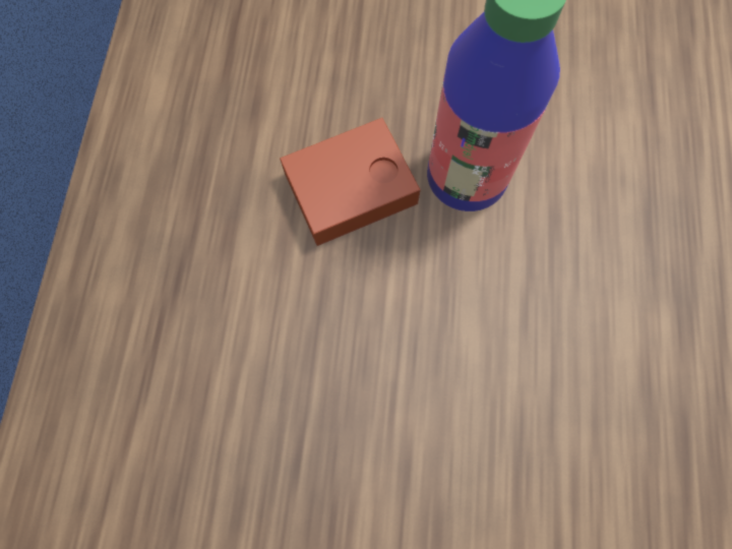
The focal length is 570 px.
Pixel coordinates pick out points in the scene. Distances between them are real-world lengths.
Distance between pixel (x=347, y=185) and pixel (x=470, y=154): 3.2 in
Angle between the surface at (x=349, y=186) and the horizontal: 0 deg
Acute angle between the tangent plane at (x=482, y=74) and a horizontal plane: 67 deg
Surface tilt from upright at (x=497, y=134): 1 deg
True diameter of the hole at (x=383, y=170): 0.7 in
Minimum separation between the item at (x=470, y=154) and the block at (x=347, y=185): 0.5 in
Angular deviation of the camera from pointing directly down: 18 deg
